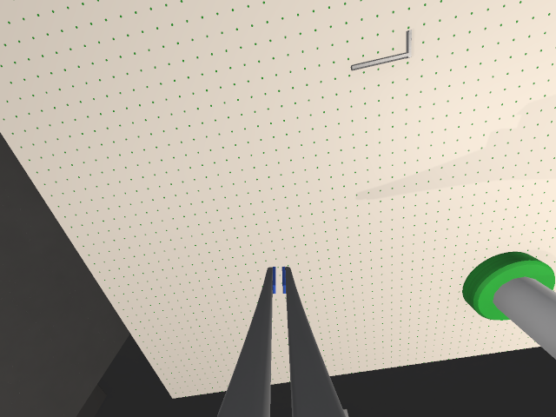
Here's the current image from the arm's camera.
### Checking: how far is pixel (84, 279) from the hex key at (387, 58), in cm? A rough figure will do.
59 cm

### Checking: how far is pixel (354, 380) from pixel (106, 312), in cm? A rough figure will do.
184 cm

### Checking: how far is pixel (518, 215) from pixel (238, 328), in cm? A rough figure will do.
35 cm

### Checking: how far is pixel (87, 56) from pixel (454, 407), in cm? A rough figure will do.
289 cm

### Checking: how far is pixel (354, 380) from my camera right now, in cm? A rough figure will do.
166 cm

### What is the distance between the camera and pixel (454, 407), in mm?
1833 mm

